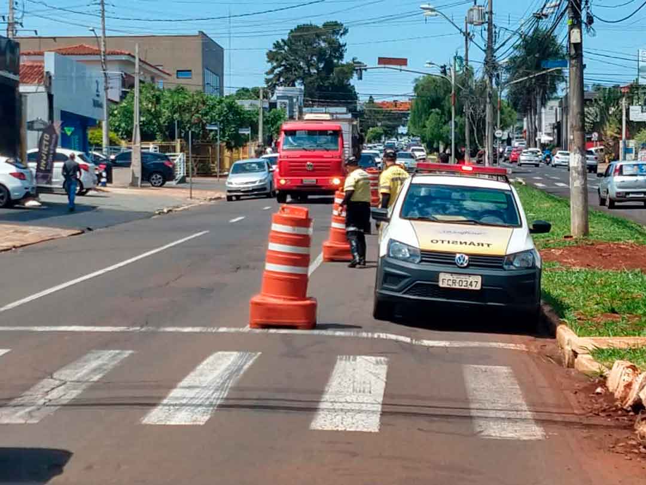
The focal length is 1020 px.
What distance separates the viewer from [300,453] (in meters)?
6.40

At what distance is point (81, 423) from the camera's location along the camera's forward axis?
7.11 m

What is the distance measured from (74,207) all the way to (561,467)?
1007 inches

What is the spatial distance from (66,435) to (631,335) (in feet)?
19.4

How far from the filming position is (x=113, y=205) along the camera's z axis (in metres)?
33.4

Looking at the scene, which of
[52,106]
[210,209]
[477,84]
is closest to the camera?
[210,209]

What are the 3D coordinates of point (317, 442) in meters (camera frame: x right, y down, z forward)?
(-0.03, 1.30, 6.65)

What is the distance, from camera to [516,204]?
40.4ft

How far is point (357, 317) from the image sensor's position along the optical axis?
39.1ft

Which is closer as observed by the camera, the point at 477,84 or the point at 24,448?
the point at 24,448

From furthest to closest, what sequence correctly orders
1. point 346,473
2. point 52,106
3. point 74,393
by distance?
point 52,106
point 74,393
point 346,473

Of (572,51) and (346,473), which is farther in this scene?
(572,51)

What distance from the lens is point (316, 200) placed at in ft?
120

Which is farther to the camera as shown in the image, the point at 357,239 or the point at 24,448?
the point at 357,239

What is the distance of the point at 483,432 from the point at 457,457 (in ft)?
2.17

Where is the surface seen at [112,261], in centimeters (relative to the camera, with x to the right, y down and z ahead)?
(-364, 34, 1766)

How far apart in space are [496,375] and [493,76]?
35.1 meters

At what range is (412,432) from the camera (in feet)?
23.0

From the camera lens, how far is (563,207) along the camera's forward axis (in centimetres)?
2992

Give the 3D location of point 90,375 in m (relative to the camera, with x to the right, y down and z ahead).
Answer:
(-1.97, 1.13, 8.65)

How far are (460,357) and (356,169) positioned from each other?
7077mm

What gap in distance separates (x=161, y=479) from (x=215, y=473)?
317mm

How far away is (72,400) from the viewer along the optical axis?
7762 mm
